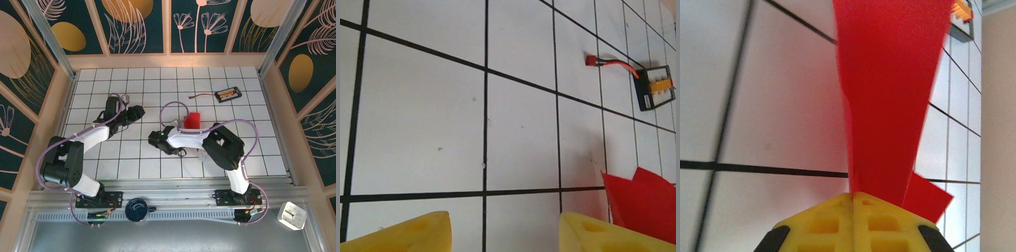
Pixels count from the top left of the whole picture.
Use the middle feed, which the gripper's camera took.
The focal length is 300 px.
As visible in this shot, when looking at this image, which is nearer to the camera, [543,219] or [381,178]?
[381,178]

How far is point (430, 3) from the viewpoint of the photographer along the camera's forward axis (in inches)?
8.41

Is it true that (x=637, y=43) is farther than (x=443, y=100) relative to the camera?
Yes

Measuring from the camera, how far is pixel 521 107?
273 mm

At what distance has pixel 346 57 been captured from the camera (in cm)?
16.8

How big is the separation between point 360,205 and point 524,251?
0.14m

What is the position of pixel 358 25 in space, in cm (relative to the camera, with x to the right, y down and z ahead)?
(-9.0, -6.1, 17.4)

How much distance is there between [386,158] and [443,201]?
50 millimetres

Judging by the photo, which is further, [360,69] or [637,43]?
[637,43]

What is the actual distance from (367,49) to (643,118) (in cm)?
43.6

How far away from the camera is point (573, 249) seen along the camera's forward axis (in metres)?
0.08

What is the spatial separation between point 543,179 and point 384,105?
164 mm

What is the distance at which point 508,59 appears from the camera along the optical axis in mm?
268

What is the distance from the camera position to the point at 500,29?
265 mm

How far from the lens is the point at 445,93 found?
0.21 metres

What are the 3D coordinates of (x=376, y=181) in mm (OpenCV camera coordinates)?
(-77, 32, 172)

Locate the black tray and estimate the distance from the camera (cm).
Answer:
[657,85], 49.1 cm

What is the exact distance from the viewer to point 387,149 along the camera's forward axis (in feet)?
0.58
